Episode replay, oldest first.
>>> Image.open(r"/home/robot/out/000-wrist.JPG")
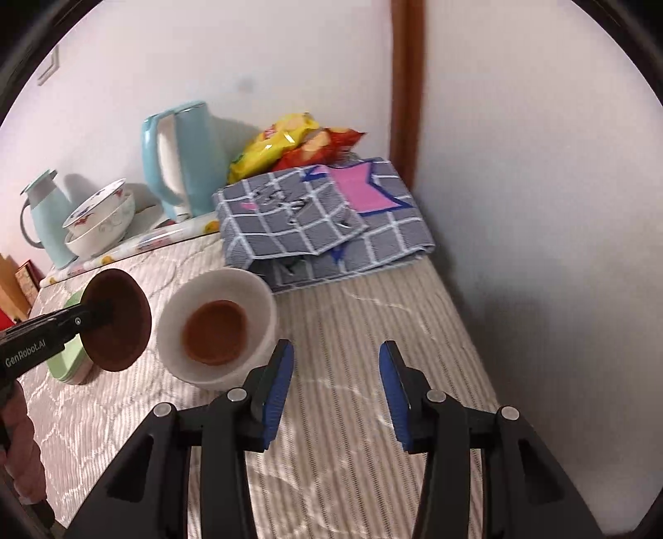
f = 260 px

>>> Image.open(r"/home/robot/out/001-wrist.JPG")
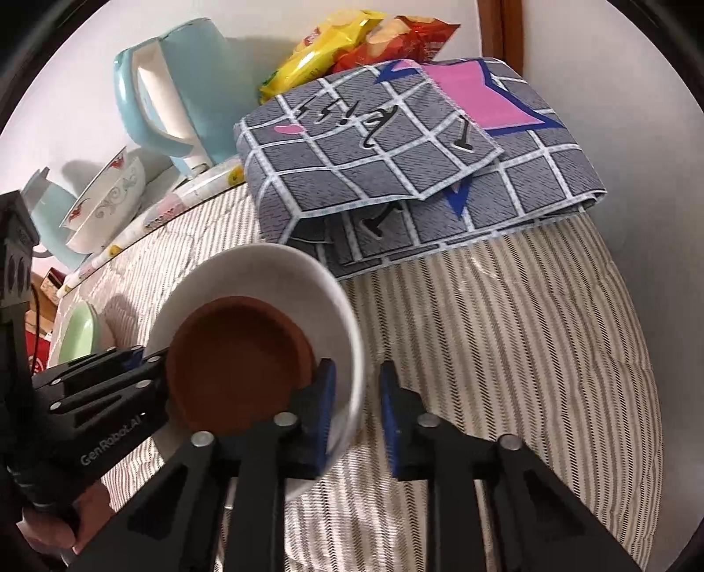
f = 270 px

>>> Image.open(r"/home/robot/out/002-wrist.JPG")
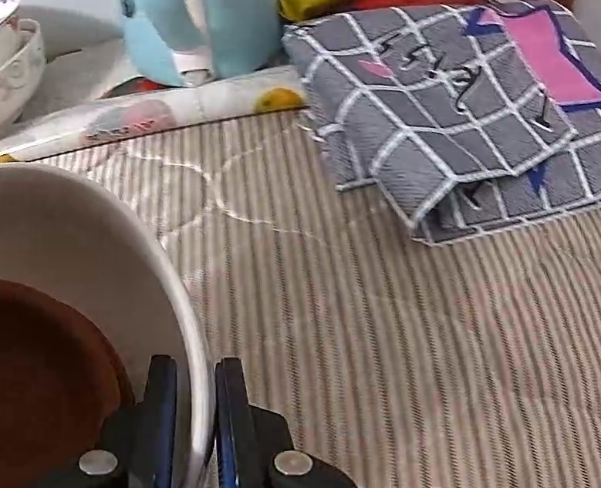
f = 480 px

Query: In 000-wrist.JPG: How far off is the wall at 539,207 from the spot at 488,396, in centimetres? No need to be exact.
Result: 22 cm
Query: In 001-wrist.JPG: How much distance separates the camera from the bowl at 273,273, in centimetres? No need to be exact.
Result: 13 cm
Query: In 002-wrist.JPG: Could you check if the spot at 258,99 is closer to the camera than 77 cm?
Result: yes
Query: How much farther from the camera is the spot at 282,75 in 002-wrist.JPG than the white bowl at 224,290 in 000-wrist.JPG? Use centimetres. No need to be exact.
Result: 11 cm
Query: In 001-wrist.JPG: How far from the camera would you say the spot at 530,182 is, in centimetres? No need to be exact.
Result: 15 cm
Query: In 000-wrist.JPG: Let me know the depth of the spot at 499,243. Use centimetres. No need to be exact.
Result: 32 cm
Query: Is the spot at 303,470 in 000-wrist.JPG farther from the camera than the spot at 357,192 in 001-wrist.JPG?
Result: yes
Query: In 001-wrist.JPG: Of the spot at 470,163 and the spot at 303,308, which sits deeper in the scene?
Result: the spot at 470,163
